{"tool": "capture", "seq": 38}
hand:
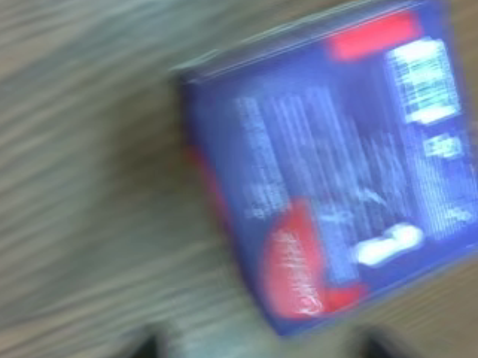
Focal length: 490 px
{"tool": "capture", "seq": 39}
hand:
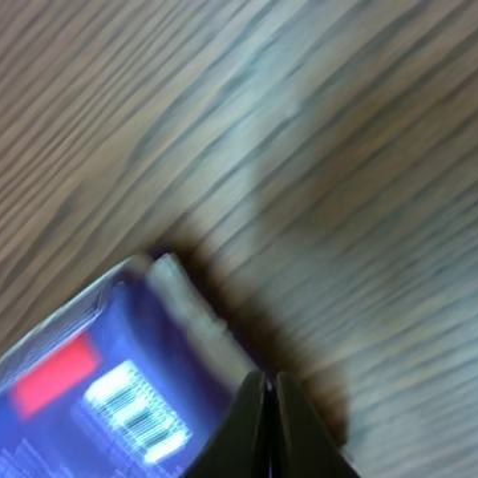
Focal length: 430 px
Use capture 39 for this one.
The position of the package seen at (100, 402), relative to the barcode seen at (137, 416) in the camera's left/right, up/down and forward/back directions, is 0.5 inches to the left, 0.1 inches up and 0.0 inches forward.
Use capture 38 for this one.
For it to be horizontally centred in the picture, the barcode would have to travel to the left.
